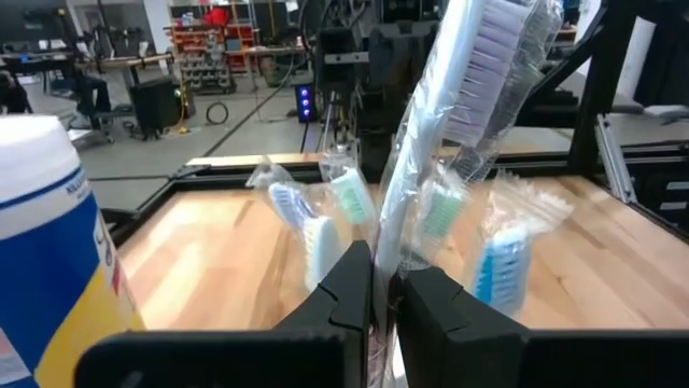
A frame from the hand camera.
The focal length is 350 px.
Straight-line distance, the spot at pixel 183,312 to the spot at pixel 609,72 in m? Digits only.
0.669

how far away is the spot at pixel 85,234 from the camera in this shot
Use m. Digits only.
0.225

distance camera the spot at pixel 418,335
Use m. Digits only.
0.073

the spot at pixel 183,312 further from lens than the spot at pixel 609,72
no

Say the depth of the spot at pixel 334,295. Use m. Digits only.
0.071

